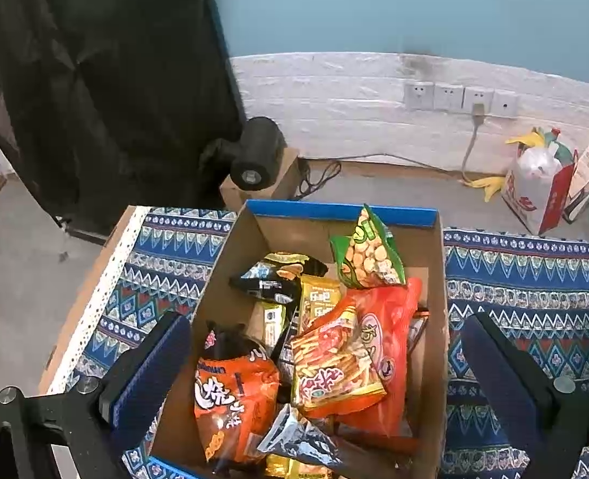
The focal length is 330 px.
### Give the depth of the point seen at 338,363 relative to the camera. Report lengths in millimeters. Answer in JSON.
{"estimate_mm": 253}

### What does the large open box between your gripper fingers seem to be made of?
It seems to be made of cardboard.

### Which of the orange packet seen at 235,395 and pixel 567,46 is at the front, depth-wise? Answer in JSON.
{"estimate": "orange packet seen at 235,395"}

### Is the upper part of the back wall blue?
Yes, the upper part of the back wall is light blue.

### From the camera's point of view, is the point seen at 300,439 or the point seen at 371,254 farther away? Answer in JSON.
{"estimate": "point seen at 371,254"}

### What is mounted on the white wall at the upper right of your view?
It is a row of white electrical sockets.

